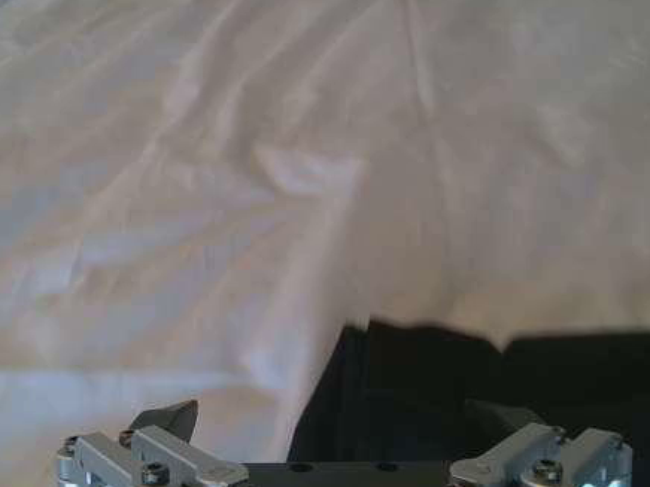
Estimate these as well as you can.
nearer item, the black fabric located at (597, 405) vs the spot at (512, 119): black fabric located at (597, 405)
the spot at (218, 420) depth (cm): 25.4
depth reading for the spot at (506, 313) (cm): 29.9
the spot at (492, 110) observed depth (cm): 44.2
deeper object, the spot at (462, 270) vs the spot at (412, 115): spot at (412, 115)
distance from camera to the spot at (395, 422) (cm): 22.7
